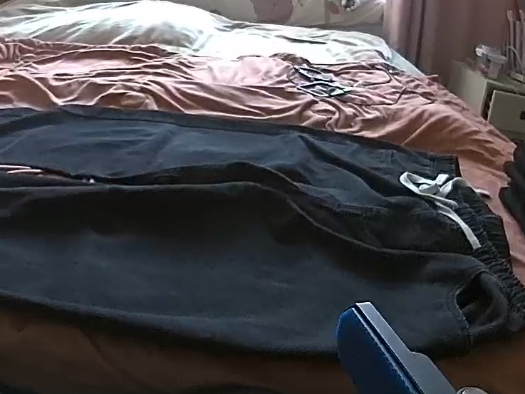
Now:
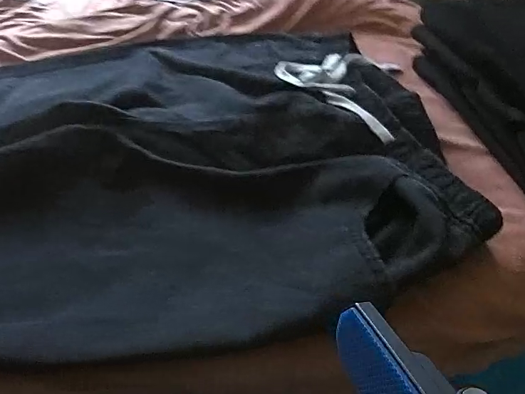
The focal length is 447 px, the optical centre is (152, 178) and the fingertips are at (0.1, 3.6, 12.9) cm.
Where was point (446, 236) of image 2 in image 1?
[507, 316]
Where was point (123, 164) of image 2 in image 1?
[289, 224]
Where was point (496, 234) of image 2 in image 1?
out of view
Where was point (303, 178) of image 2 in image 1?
[417, 262]
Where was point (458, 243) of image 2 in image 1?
[514, 323]
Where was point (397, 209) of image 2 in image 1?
[478, 294]
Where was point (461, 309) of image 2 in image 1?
[505, 371]
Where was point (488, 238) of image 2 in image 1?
out of view
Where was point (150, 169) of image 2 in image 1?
[311, 232]
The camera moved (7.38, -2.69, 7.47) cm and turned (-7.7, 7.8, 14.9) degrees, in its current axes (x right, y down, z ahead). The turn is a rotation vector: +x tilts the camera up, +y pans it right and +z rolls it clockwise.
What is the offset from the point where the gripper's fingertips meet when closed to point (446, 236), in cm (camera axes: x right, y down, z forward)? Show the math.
In image 1: (507, 316)
Lens distortion: too large to triangulate
Estimated depth ≈ 19.4 cm
Right of the camera ≈ 15.2 cm
Down from the camera ≈ 3.1 cm
Offset = (right, down, depth) - fingertips = (15.2, 3.1, 19.4) - (0.1, 3.6, 12.9) = (15.1, -0.5, 6.5) cm
Would closing now pinch that exact spot? no
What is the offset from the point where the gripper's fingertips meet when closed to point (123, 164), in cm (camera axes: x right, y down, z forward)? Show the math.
In image 1: (289, 224)
Lens distortion: small
With the camera's turn undone = (289, 224) rotated by (7.7, -7.8, -14.9) degrees = (225, 136)
Disparity in x = 225 - 123 = 102 px
Pixels from centre = 225 - 152 = 73 px
Depth = (focal length · move right - pixels from centre · move ahead) / disparity = (447 · 7.38 - 73 · 7.47) / 102 = (3298.86 - 545.31) / 102 = 2753.55 / 102 = 27.0 cm
Right of the camera = (x - centre x) · depth / focal length = (123 - 152) · 27.0 / 447 = -1.8 cm
Down from the camera = (y - centre y) · depth / focal length = (164 - 178) · 27.0 / 447 = -0.8 cm
Offset = (right, down, depth) - fingertips = (-1.8, -0.8, 27.0) - (0.1, 3.6, 12.9) = (-1.9, -4.4, 14.1) cm
Would closing now pinch that exact spot? no
